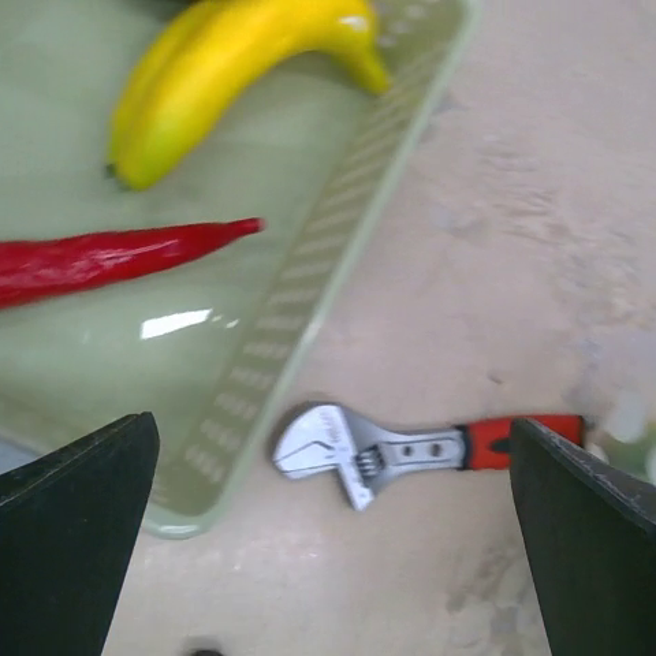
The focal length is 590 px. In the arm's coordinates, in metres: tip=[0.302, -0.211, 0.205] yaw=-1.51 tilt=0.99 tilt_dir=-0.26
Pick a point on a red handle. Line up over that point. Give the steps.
Red handle: pixel (487, 433)
Where the gripper would land: (190, 399)
Offset right in the picture ≈ 0.186 m
Offset up in the picture ≈ -0.023 m
Picture right, in the arm's axes = (cos(yaw), sin(yaw)) = (cos(-1.51), sin(-1.51)) = (0.061, -0.998)
Picture up, in the arm's axes = (-sin(yaw), cos(yaw)) = (0.998, 0.061)
Move = offset right × picture right + offset up × picture up = 0.186 × (0.061, -0.998) + (-0.023) × (0.998, 0.061) = (-0.012, -0.187) m
Target = tip + move = (0.302, -0.211) + (-0.012, -0.187) = (0.290, -0.398) m
Length of the move = √((-0.012)² + (-0.187)²) = 0.187 m
Lined up already (within 0.02 m)? 0.187 ≥ 0.02, so no
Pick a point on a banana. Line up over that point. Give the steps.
Banana: pixel (230, 37)
Where the gripper would land: (190, 399)
Offset right in the picture ≈ -0.003 m
Offset up in the picture ≈ 0.159 m
Picture right, in the arm's axes = (cos(yaw), sin(yaw)) = (cos(-1.51), sin(-1.51)) = (0.061, -0.998)
Picture up, in the arm's axes = (-sin(yaw), cos(yaw)) = (0.998, 0.061)
Move = offset right × picture right + offset up × picture up = -0.003 × (0.061, -0.998) + 0.159 × (0.998, 0.061) = (0.158, 0.013) m
Target = tip + move = (0.302, -0.211) + (0.158, 0.013) = (0.460, -0.198) m
Length of the move = √(0.158² + 0.013²) = 0.159 m
Lined up already (within 0.02 m)? 0.159 ≥ 0.02, so no
